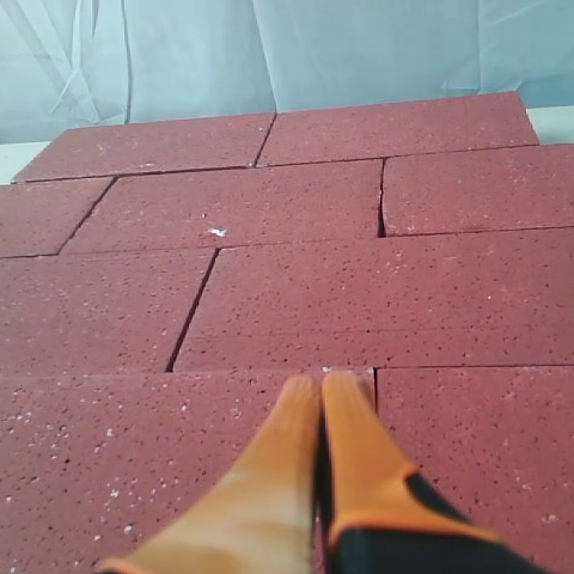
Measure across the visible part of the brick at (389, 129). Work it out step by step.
Real size: about 23.4 cm
Edges: (267, 140), (527, 118)
Size in pixels = sqrt((527 - 267)^2 + (140 - 118)^2) = 261 px
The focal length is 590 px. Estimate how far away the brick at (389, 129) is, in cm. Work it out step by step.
Distance = focal length * real size / size in pixels = 590 * 23.4 / 261 = 52.9 cm
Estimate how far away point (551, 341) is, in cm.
30.5
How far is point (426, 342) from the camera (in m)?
0.315
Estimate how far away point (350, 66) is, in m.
0.681
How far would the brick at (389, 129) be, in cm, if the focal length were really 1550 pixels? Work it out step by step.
Distance = focal length * real size / size in pixels = 1550 * 23.4 / 261 = 139.0 cm
